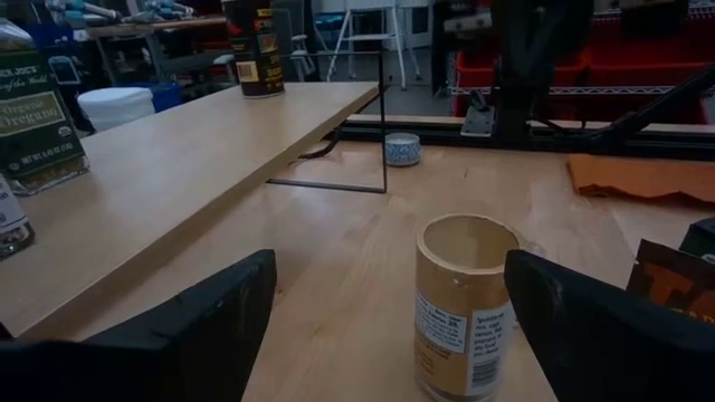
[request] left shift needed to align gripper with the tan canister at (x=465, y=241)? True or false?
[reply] False
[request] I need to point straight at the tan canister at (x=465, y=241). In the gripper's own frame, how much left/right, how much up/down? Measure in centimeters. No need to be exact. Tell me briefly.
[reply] Go 5 cm right and 4 cm down.
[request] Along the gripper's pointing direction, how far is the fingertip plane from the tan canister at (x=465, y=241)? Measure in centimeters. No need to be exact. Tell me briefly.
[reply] Around 10 cm forward.
